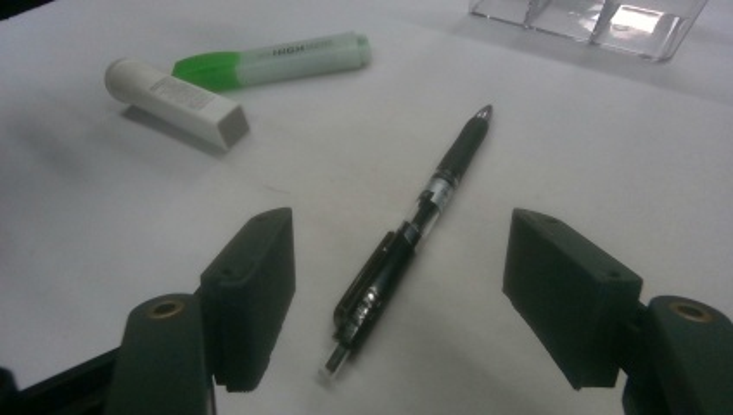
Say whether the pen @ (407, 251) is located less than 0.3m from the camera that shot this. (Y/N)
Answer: Y
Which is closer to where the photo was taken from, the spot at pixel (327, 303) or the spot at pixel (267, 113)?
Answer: the spot at pixel (327, 303)
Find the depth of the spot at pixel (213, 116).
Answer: 0.185m
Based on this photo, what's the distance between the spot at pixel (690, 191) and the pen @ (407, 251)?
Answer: 0.127m
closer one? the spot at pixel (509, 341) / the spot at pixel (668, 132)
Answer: the spot at pixel (509, 341)
